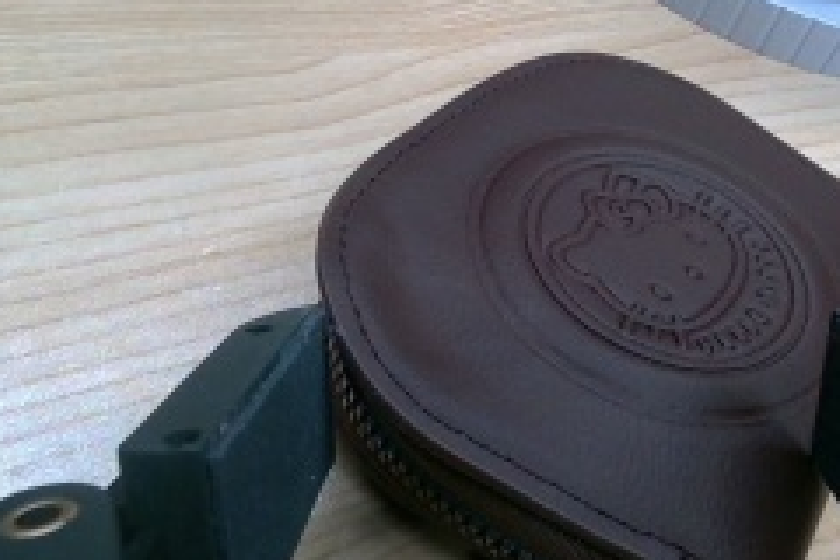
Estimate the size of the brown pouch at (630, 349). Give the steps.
Physical span ≈ 8.0 cm
Endpoints: (365, 166), (817, 478)
Apparent span = √((817 - 365)² + (478 - 166)²) = 549 px
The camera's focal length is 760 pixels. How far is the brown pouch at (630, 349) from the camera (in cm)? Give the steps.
Distance from the camera = focal length × physical span / apparent span = 760 × 8.0 / 549 = 11.1 cm
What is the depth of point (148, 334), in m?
0.127
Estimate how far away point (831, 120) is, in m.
0.217
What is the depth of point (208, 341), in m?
0.129
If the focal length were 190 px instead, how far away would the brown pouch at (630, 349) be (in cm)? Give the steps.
Distance from the camera = focal length × physical span / apparent span = 190 × 8.0 / 549 = 2.8 cm
